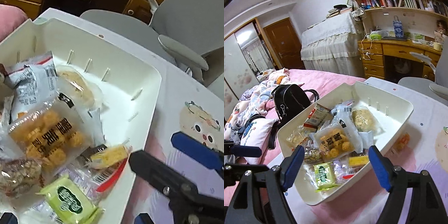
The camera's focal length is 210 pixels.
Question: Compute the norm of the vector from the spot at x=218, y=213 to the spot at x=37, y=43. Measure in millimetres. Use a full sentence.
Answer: The spot at x=37, y=43 lies at a distance from the spot at x=218, y=213 of about 395 millimetres.

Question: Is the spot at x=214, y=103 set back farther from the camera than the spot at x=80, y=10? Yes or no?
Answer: No

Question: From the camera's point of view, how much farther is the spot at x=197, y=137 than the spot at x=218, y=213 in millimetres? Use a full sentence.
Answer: The spot at x=197, y=137 is more remote from the camera than the spot at x=218, y=213 by 355 millimetres.

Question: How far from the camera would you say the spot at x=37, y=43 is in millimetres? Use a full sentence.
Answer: The spot at x=37, y=43 sits 382 millimetres from the camera.

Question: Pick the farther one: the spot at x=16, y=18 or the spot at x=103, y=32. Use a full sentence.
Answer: Checking the spot at x=16, y=18 against the spot at x=103, y=32, the farther from the camera turns out to be the spot at x=16, y=18.

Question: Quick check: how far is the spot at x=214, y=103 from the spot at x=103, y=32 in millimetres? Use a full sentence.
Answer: A string stretched from the spot at x=214, y=103 to the spot at x=103, y=32 would measure 365 millimetres.

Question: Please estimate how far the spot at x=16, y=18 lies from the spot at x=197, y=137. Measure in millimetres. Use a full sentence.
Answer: The distance of the spot at x=16, y=18 from the spot at x=197, y=137 is about 668 millimetres.

